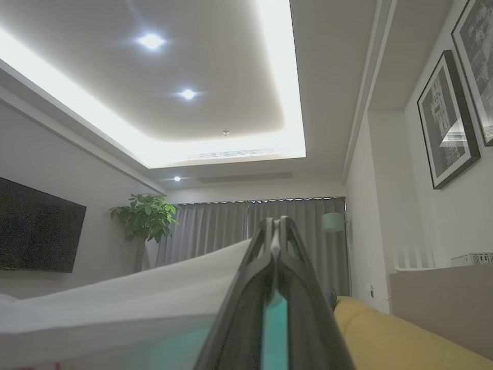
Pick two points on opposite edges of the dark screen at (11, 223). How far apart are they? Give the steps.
Actual size ≈ 73.6 cm
Endpoints: (8, 270), (15, 182)
Apparent size = sqrt((15 - 8)^2 + (270 - 182)^2) = 88 px
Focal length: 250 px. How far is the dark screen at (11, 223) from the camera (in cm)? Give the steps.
Distance = focal length * actual size / apparent size = 250 * 73.6 / 88 = 209.1 cm
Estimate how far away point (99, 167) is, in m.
3.06
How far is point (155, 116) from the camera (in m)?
2.78
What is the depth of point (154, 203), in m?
3.46
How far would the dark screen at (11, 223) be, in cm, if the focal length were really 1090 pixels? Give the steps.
Distance = focal length * actual size / apparent size = 1090 * 73.6 / 88 = 911.6 cm
